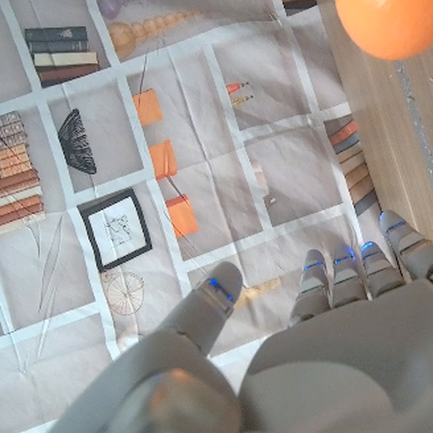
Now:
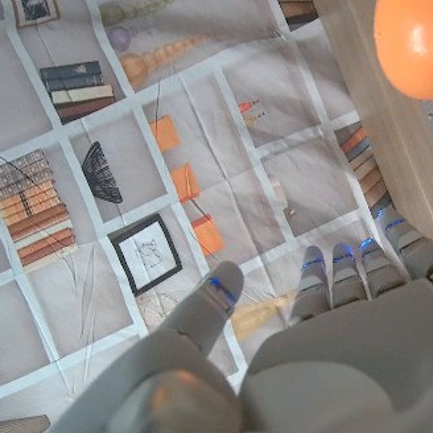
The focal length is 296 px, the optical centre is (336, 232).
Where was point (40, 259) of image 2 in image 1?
[4, 224]
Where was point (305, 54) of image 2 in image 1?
[300, 40]
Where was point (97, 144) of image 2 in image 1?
[76, 111]
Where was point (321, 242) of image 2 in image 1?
[300, 234]
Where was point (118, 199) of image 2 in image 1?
[92, 170]
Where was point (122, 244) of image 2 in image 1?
[91, 217]
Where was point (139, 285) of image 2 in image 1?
[105, 262]
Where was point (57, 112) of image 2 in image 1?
[38, 75]
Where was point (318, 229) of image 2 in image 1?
[299, 220]
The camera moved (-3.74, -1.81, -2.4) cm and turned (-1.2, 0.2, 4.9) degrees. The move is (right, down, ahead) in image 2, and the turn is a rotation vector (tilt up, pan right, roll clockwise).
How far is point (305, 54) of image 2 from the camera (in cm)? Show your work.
Same point in image 1: (300, 40)
Lens distortion: small, but non-square pixels can throw off triangulation
Depth by eye: about 55.3 cm
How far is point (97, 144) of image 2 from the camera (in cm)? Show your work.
Same point in image 1: (76, 111)
Lens distortion: small, but non-square pixels can throw off triangulation
Depth by eye: about 52.8 cm
